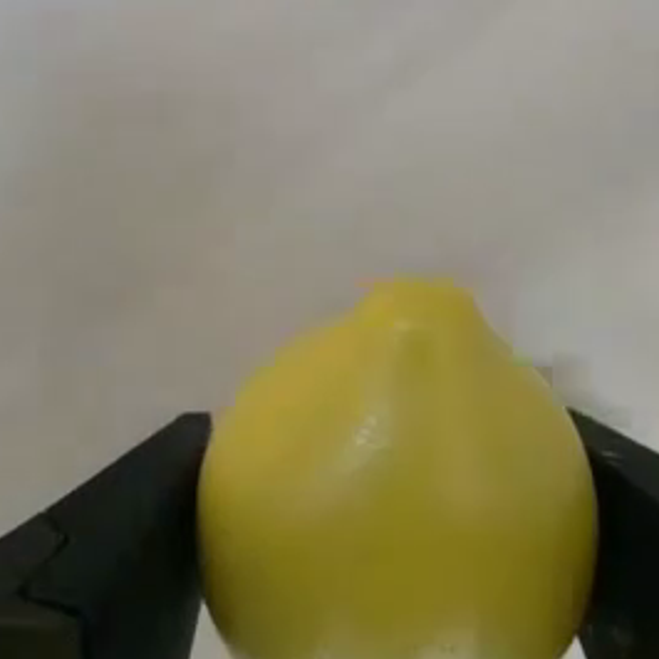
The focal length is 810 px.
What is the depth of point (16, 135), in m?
0.14
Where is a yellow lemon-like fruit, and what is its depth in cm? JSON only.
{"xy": [400, 484], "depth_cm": 7.7}
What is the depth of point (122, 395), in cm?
15.5
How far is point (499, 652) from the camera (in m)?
0.08
